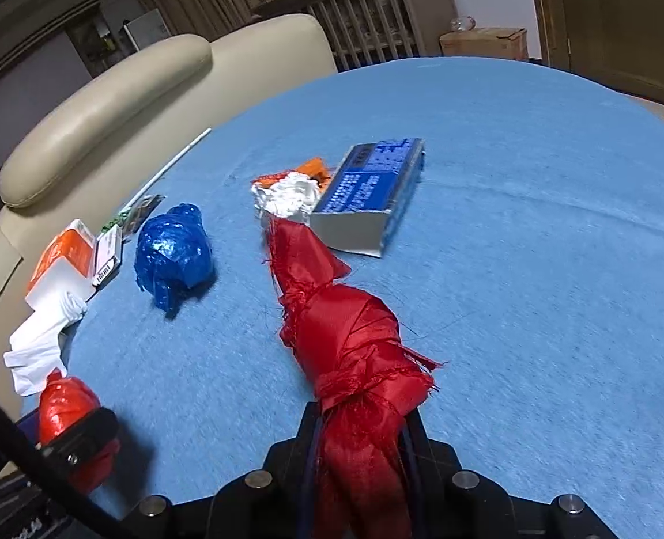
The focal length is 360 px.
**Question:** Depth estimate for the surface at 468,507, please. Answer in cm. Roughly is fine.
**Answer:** Somewhere near 6 cm.

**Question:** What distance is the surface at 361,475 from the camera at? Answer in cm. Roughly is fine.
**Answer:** The surface at 361,475 sits about 8 cm away.

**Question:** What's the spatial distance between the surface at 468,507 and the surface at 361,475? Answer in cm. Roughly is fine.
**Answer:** Somewhere around 3 cm.

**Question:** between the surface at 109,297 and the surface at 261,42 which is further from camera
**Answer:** That would be the surface at 261,42.

